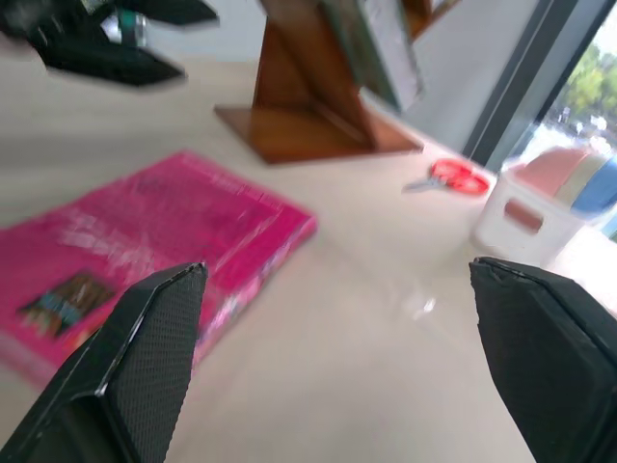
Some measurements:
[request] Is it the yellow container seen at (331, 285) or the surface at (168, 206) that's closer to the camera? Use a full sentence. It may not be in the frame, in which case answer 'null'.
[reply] null
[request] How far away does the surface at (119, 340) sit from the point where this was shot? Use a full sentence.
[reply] Along the camera's viewing axis, the surface at (119, 340) is 6.4 cm out.
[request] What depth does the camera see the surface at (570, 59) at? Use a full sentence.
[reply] The distance between the lens and the surface at (570, 59) is 82.7 cm.
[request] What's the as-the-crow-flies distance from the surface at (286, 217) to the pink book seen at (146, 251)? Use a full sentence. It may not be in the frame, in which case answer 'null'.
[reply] Measured point to point, the surface at (286, 217) and the pink book seen at (146, 251) are 12.1 cm apart.
